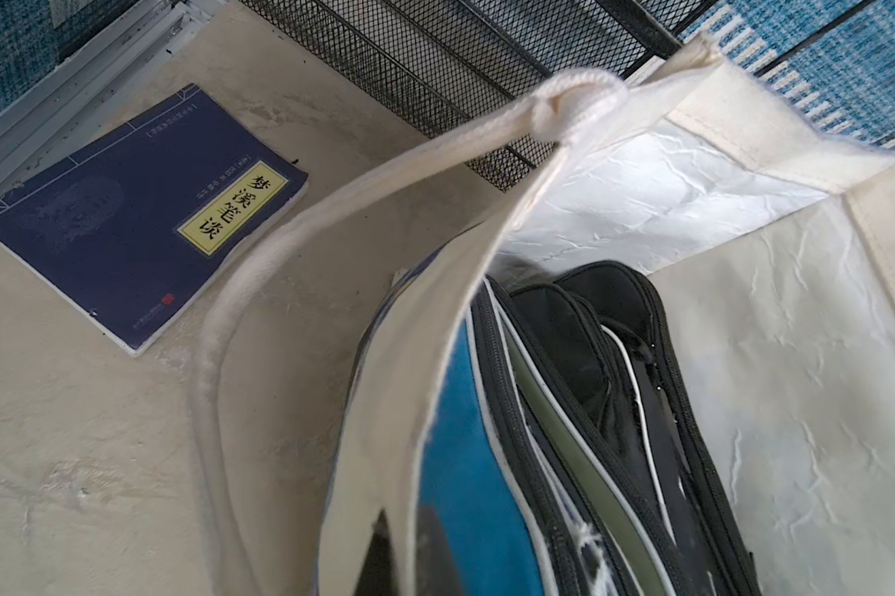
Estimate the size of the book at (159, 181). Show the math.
Physical span: about 18.9 cm
Edge pixels: (53, 286), (228, 114)
Span in pixels = sqrt((228 - 53)^2 + (286 - 114)^2) = 245 px
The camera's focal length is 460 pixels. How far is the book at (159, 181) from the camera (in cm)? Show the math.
Depth = focal length * physical span / span in pixels = 460 * 18.9 / 245 = 35.5 cm
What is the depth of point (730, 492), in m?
0.26
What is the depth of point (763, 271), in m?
0.26
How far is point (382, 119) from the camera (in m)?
0.50
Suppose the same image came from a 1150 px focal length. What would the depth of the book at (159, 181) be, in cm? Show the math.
Depth = focal length * physical span / span in pixels = 1150 * 18.9 / 245 = 88.7 cm
